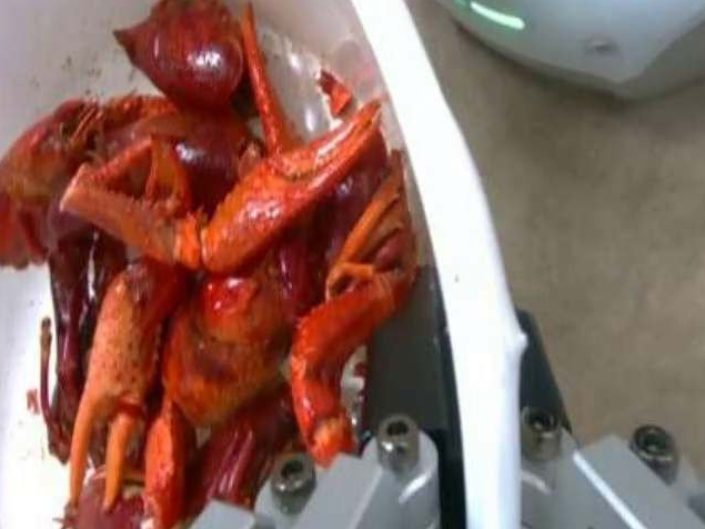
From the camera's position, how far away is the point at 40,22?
0.674 feet

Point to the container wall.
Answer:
(440, 182)

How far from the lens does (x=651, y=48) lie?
475 mm

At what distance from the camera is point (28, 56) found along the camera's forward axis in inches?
8.28

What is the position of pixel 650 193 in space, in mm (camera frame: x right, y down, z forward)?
(353, -62, 617)

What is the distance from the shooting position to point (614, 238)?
634mm

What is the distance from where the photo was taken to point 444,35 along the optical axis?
0.731m

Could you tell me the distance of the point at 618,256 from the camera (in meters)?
0.632

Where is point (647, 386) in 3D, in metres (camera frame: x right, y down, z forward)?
(0.351, 0.109, 0.620)

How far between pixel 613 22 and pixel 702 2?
70 mm

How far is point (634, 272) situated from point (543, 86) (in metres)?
0.207

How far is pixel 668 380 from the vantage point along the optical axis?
609 millimetres

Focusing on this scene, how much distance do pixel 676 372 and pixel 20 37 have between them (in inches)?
25.87

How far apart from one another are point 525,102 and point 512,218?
0.112 metres

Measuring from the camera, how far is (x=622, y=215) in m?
0.630
